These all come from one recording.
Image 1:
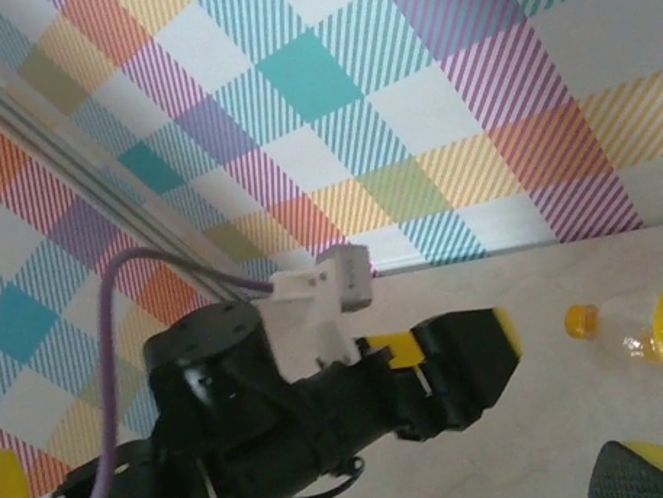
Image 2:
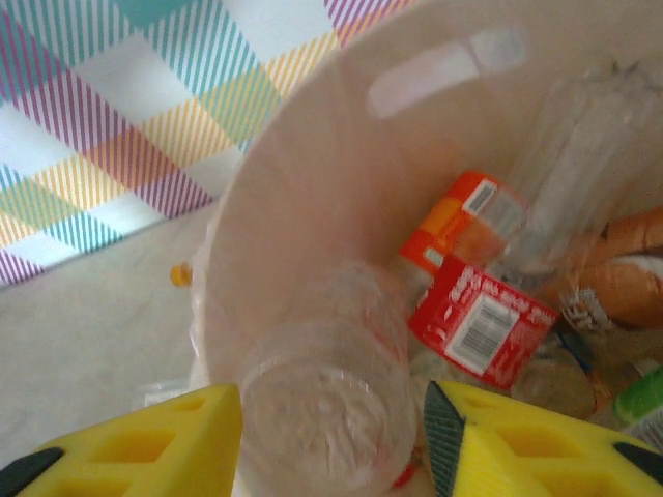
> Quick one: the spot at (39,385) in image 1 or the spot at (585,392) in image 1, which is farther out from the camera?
the spot at (39,385) in image 1
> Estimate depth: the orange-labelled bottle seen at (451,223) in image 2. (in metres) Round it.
about 0.26 m
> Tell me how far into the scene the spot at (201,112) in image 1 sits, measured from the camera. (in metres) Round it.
about 0.69 m
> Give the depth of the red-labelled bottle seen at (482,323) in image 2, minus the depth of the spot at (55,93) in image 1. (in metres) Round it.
-0.58 m
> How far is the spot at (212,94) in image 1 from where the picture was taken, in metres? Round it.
about 0.66 m
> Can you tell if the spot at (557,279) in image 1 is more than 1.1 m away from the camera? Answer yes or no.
no
